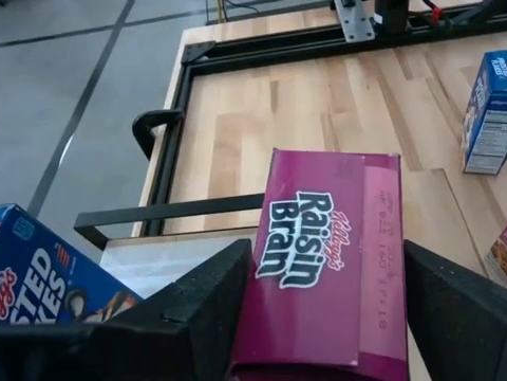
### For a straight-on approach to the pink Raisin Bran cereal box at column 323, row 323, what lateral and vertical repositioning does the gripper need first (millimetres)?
left 3 millimetres and down 1 millimetre

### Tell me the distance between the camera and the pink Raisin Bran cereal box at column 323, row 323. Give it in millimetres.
about 81 millimetres

